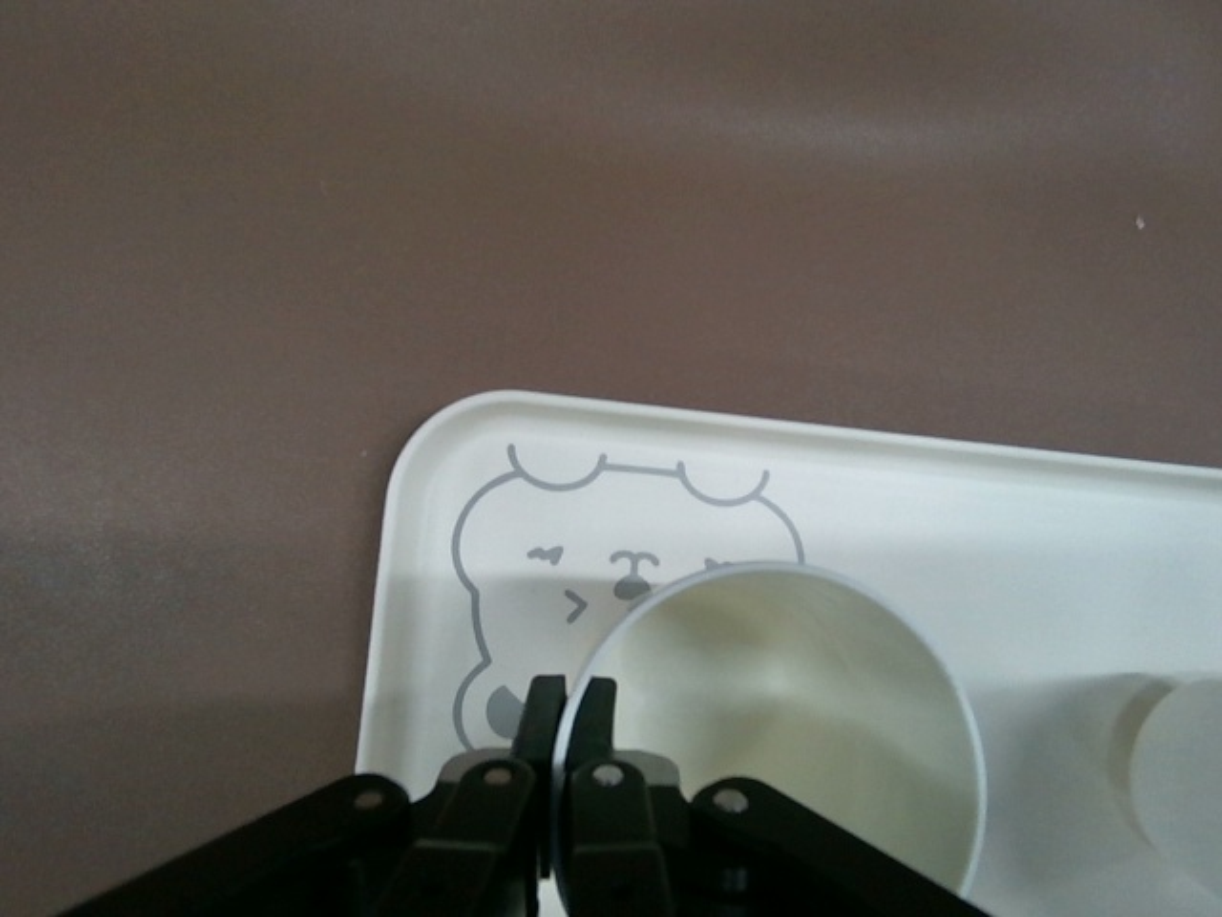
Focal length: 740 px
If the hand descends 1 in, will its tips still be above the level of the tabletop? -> yes
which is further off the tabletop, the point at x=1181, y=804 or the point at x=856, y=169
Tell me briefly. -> The one that's higher is the point at x=1181, y=804.
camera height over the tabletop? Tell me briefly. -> The camera is 8.5 in above the tabletop.
